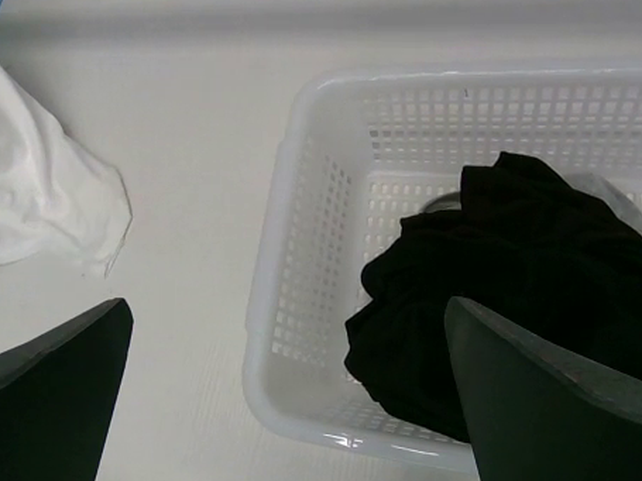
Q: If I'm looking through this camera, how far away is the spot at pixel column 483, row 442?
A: Seen from the camera, the spot at pixel column 483, row 442 lies at a depth of 12.4 centimetres.
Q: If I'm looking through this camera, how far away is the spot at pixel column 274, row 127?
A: Seen from the camera, the spot at pixel column 274, row 127 lies at a depth of 54.0 centimetres.
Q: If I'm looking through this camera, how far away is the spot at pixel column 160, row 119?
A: Seen from the camera, the spot at pixel column 160, row 119 lies at a depth of 57.8 centimetres.
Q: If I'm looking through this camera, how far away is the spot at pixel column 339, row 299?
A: Seen from the camera, the spot at pixel column 339, row 299 lies at a depth of 45.3 centimetres.
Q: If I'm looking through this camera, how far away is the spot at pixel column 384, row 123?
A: Seen from the camera, the spot at pixel column 384, row 123 lies at a depth of 44.3 centimetres.
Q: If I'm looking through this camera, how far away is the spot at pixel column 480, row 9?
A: Seen from the camera, the spot at pixel column 480, row 9 lies at a depth of 52.9 centimetres.
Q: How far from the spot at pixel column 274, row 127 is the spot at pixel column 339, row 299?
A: The direct distance between the spot at pixel column 339, row 299 and the spot at pixel column 274, row 127 works out to 19.1 centimetres.
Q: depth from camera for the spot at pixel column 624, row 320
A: The spot at pixel column 624, row 320 has a depth from the camera of 29.2 centimetres.
